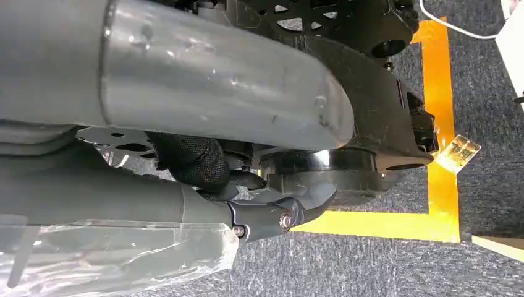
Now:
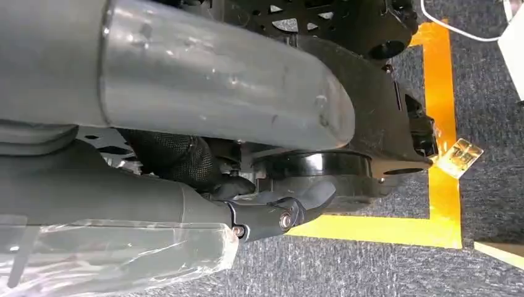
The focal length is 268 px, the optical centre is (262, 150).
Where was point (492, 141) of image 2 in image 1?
[489, 137]
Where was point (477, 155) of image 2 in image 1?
[475, 151]
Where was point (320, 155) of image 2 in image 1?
[327, 151]
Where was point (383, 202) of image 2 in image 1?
[383, 197]
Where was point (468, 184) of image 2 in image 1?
[466, 180]
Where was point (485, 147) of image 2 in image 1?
[483, 143]
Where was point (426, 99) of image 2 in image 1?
[425, 96]
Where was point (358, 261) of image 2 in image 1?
[358, 256]
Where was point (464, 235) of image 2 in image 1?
[462, 229]
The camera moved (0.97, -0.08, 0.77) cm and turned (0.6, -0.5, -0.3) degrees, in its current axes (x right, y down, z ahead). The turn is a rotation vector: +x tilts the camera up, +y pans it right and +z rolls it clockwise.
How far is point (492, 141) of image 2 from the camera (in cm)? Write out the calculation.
In image 1: (489, 137)
Lens distortion: small
Corrected for the turn = (489, 137) rotated by (-0.6, 0.5, 0.3) degrees = (493, 141)
Disparity in x = 493 - 492 = 1 px, too small to triangulate
Estimated depth ≈ 59.9 cm
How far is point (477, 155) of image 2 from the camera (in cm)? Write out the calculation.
In image 1: (475, 151)
Lens distortion: small
Corrected for the turn = (475, 151) rotated by (-0.6, 0.5, 0.3) degrees = (479, 155)
Disparity in x = 479 - 477 = 2 px, too small to triangulate
Estimated depth ≈ 60.5 cm
